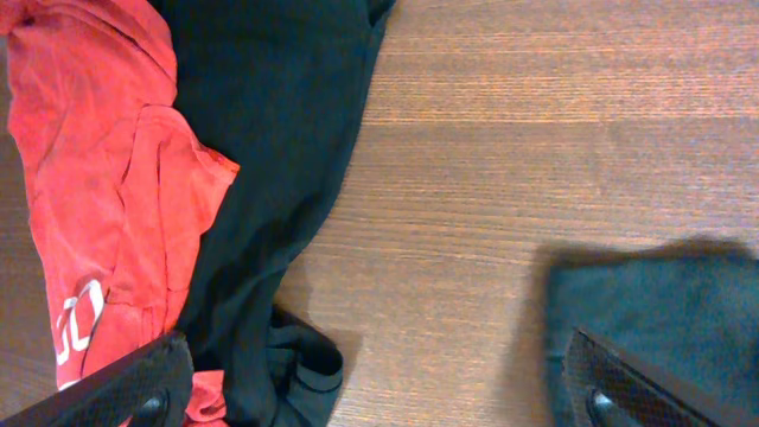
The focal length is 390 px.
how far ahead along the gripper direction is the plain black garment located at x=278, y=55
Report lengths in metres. 0.248 m.
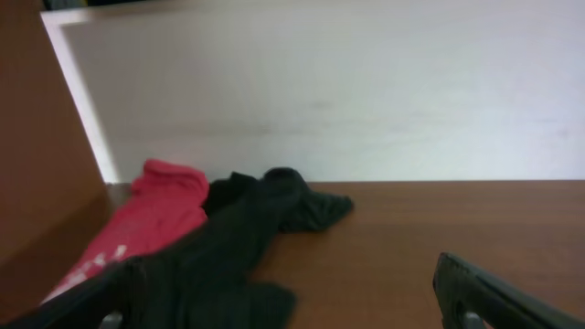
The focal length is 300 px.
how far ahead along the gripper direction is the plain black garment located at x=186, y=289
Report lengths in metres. 0.169 m.
